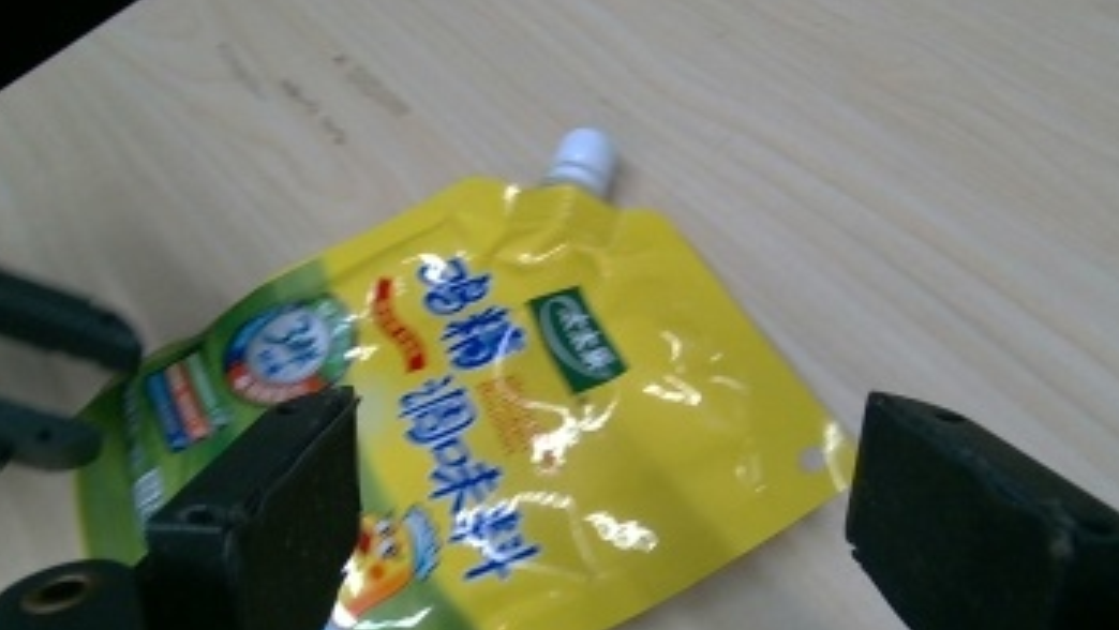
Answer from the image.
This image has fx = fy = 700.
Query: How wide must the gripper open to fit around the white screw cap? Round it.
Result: approx. 0.02m
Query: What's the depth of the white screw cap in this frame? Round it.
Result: approx. 0.23m
